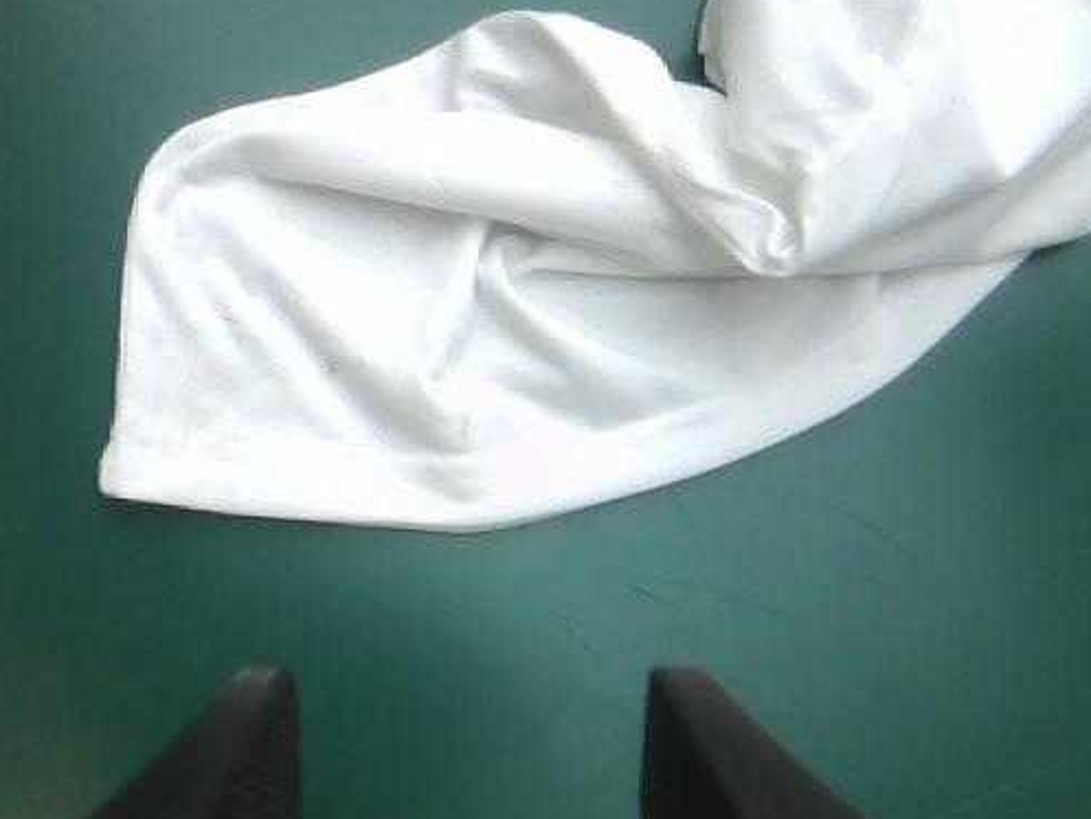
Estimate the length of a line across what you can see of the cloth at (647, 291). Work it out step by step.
Real span: about 14.1 cm
Opposite edges: (615, 33), (671, 482)
Apparent span = sqrt((671 - 615)^2 + (482 - 33)^2) = 452 px
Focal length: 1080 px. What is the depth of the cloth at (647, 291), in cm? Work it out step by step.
Depth = focal length * real span / apparent span = 1080 * 14.1 / 452 = 33.7 cm
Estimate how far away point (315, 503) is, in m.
0.332
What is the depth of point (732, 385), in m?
0.343
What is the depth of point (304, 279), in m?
0.343
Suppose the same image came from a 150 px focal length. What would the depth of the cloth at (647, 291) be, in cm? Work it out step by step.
Depth = focal length * real span / apparent span = 150 * 14.1 / 452 = 4.7 cm
